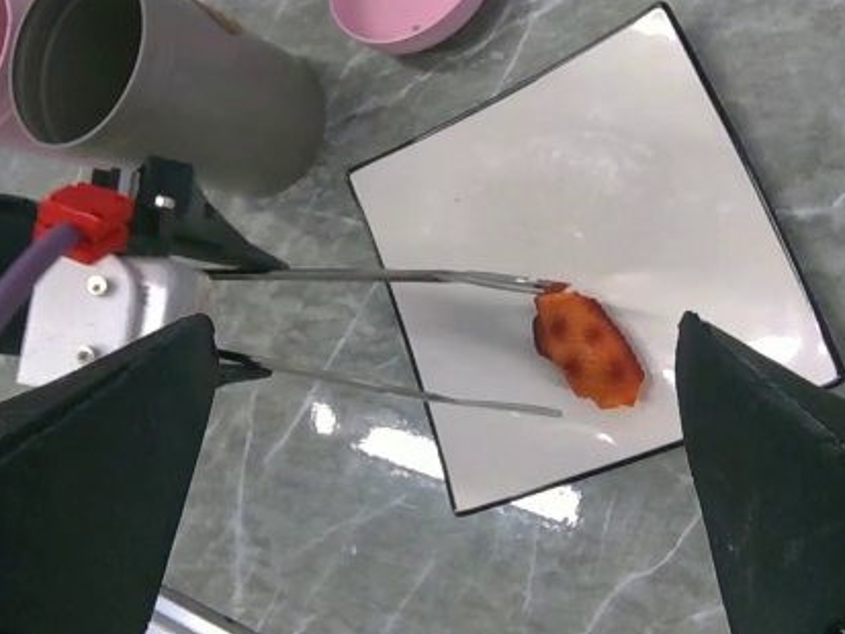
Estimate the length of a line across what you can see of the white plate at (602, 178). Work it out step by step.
Real span ~ 21.0 cm
Opposite edges: (404, 324), (758, 190)
Apparent span = sqrt((758 - 404)**2 + (324 - 190)**2) = 379 px
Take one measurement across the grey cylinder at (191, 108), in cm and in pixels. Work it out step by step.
Real span ~ 18.4 cm
Opposite edges: (21, 24), (308, 167)
Apparent span = sqrt((308 - 21)**2 + (167 - 24)**2) = 321 px
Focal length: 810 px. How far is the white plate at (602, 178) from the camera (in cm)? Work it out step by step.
Distance = focal length * real span / apparent span = 810 * 21.0 / 379 = 44.9 cm
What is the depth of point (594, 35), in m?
0.47
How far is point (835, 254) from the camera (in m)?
0.40
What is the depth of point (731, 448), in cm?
11.6
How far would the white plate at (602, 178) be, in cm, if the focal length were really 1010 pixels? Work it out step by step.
Distance = focal length * real span / apparent span = 1010 * 21.0 / 379 = 56.0 cm
